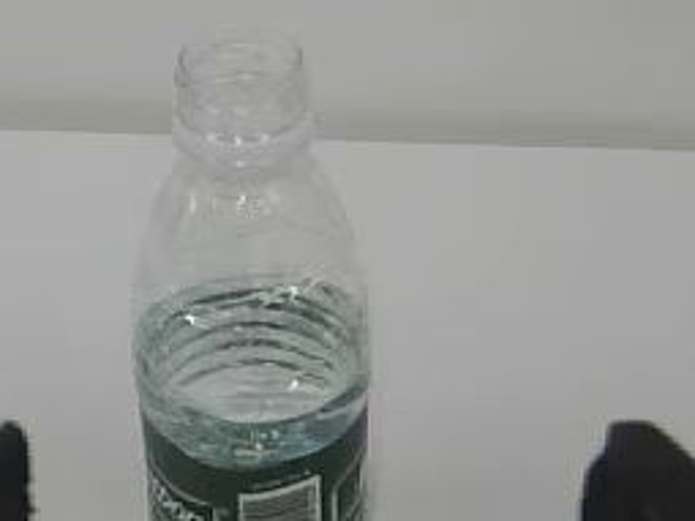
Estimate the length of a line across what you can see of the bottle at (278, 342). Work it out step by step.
Real span ≈ 5.9 cm
Endpoints: (135, 353), (368, 336)
Apparent span = √((368 − 135)² + (353 − 336)²) = 234 px
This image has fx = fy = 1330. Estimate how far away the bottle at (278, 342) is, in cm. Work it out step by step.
Distance = focal length × real span / apparent span = 1330 × 5.9 / 234 = 33.5 cm
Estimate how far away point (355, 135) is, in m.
0.62
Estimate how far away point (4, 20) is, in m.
0.60
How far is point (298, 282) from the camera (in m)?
0.32
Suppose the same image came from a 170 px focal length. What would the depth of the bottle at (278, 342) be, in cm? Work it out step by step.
Distance = focal length × real span / apparent span = 170 × 5.9 / 234 = 4.3 cm
